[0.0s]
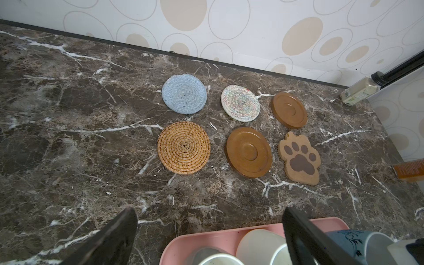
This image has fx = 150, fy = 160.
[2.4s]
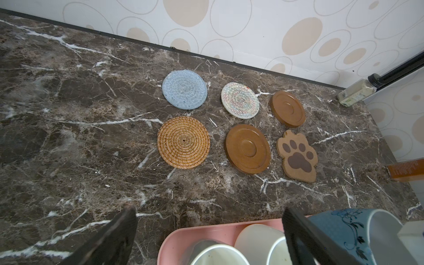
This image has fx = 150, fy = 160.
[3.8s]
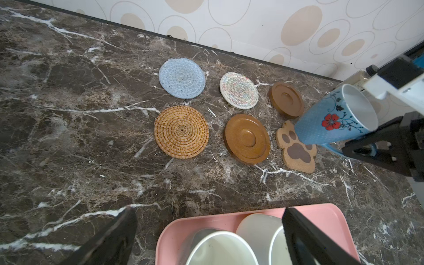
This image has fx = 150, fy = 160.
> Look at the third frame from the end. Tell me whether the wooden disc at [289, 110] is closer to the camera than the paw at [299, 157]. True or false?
false
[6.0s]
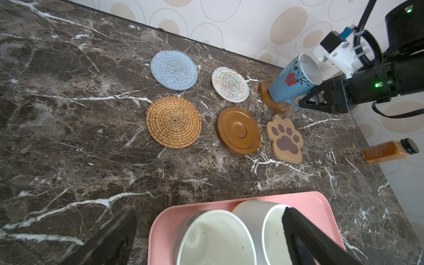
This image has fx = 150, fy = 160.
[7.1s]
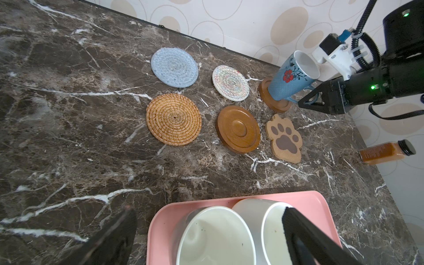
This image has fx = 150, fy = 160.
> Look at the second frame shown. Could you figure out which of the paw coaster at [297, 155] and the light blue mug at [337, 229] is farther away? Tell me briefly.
Farther: the paw coaster
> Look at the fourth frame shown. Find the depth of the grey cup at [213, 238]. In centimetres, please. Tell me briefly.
21.6 centimetres from the camera.
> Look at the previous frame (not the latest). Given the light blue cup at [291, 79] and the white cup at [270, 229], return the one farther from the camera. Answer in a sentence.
The light blue cup lies farther out.
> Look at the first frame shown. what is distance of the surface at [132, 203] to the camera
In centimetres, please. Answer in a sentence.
It's 24.4 centimetres away.
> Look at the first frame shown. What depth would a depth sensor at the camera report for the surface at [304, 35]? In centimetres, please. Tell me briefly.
Close to 42.4 centimetres.
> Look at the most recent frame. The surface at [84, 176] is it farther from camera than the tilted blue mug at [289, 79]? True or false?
false
